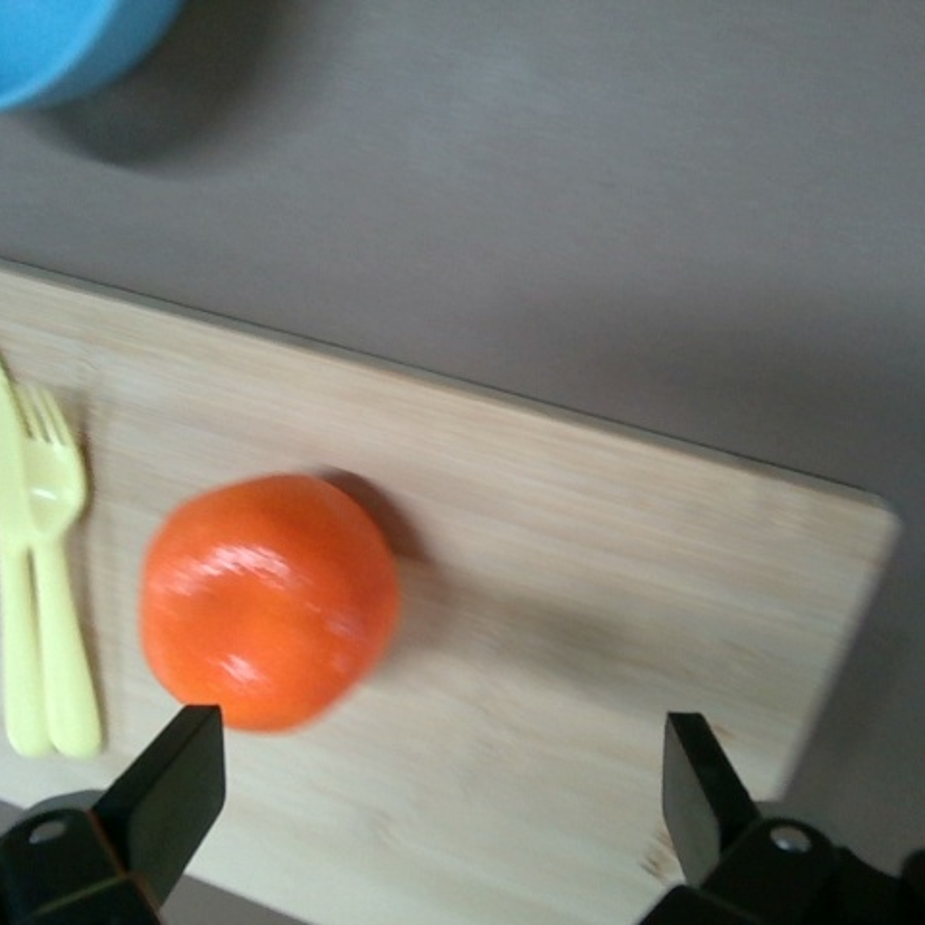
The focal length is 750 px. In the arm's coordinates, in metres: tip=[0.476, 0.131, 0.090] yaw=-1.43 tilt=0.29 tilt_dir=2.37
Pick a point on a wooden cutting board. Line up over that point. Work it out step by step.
Wooden cutting board: at (602, 600)
Spot straight below the gripper: (519, 593)
Offset right in the image ≈ 0.026 m
Offset up in the image ≈ -0.001 m
Image right, in the arm's axes = (cos(yaw), sin(yaw)) = (cos(-1.43), sin(-1.43)) = (0.140, -0.990)
Image up, in the arm's axes = (-sin(yaw), cos(yaw)) = (0.990, 0.140)
Move = offset right × image right + offset up × image up = 0.026 × (0.140, -0.990) + (-0.001) × (0.990, 0.140) = (0.003, -0.026) m
Goal = tip + move = (0.476, 0.131) + (0.003, -0.026) = (0.479, 0.105) m
Distance to move = √(0.003² + (-0.026)²) = 0.026 m
Lined up to begin with (within 0.02 m)? 0.026 ≥ 0.02, so no
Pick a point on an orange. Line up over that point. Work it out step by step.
Orange: at (268, 604)
Spot straight below the gripper: (519, 593)
Offset right in the image ≈ -0.057 m
Offset up in the image ≈ 0.017 m
Image right, in the arm's axes = (cos(yaw), sin(yaw)) = (cos(-1.43), sin(-1.43)) = (0.140, -0.990)
Image up, in the arm's axes = (-sin(yaw), cos(yaw)) = (0.990, 0.140)
Move = offset right × image right + offset up × image up = -0.057 × (0.140, -0.990) + 0.017 × (0.990, 0.140) = (0.009, 0.059) m
Goal = tip + move = (0.476, 0.131) + (0.009, 0.059) = (0.485, 0.190) m
Distance to move = √(0.009² + 0.059²) = 0.060 m
Lined up to begin with (within 0.02 m)? 0.060 ≥ 0.02, so no
